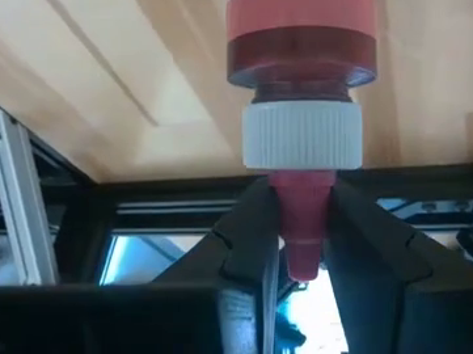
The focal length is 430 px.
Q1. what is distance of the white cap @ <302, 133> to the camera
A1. It's about 89 millimetres away.

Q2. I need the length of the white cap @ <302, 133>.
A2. I'd put the white cap @ <302, 133> at 27 millimetres.

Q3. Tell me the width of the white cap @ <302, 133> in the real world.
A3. It measures about 14 millimetres.

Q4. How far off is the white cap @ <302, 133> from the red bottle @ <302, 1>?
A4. Looks like 27 millimetres.

